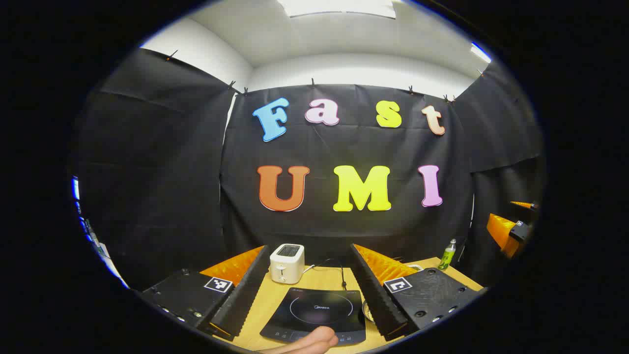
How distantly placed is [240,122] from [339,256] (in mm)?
1213

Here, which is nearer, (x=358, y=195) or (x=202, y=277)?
(x=202, y=277)

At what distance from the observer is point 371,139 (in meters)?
0.923

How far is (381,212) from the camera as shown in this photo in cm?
82.6

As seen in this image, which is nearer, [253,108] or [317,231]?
[317,231]

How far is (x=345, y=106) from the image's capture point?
0.967m

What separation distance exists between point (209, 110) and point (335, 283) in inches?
52.81

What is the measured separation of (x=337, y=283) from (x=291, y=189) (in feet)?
2.036

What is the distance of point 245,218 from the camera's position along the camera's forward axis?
33.38 inches

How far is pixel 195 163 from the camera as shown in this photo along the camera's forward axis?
714 millimetres

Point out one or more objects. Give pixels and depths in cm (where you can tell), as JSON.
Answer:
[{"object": "tabletop", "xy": [319, 280], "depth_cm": 57.8}, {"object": "white toaster", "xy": [287, 263], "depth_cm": 51.4}, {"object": "dark cord", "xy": [344, 285]}, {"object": "green bottle", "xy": [447, 254]}]

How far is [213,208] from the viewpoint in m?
0.791

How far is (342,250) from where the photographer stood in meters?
0.805

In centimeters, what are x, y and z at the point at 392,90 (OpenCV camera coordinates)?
(64.8, -83.3, 96.7)

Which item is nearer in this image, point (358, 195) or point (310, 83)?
point (358, 195)

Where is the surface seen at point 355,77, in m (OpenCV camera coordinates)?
(0.490, -1.357, 1.430)

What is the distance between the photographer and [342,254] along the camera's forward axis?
2.628 ft

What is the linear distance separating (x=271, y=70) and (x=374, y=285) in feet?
8.520
